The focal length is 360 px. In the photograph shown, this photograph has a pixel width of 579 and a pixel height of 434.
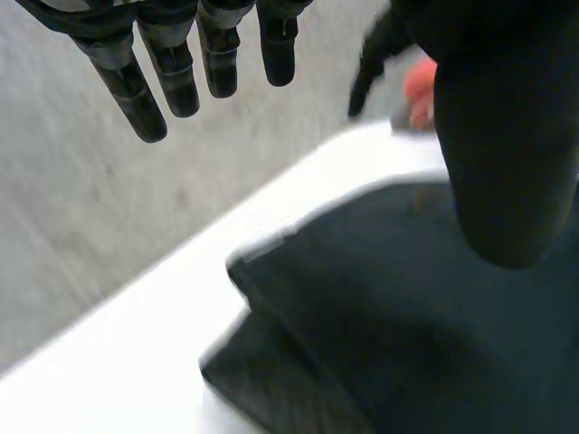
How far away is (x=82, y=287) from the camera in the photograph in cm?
53.0

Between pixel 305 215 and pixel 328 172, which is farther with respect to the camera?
pixel 328 172

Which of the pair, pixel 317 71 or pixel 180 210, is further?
pixel 317 71

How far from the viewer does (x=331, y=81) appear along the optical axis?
2.774ft

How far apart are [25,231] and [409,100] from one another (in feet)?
1.936

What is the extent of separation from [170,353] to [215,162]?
0.404 m

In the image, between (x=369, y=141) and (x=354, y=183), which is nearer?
(x=354, y=183)

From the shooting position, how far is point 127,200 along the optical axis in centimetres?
56.7

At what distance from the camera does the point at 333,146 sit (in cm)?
76.5

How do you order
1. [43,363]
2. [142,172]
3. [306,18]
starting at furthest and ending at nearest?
[306,18], [142,172], [43,363]

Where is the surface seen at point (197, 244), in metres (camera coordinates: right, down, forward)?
(-0.154, 0.041, 0.591)

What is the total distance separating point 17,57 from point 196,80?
256mm

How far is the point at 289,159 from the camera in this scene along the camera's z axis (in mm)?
773

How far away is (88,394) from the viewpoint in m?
0.335

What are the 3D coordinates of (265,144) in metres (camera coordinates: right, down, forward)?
(-0.051, -0.156, 0.732)

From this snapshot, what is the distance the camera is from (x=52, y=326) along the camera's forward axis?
0.507 m

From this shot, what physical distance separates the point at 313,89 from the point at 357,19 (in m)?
0.258

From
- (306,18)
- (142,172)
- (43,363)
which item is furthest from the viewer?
(306,18)

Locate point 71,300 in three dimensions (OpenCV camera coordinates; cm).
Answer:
(-32.5, 11.9, 52.1)

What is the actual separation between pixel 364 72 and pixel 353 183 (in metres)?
0.279

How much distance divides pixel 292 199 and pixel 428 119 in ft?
0.775

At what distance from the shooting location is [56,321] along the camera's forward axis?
20.09 inches

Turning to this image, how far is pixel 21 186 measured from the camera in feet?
1.575
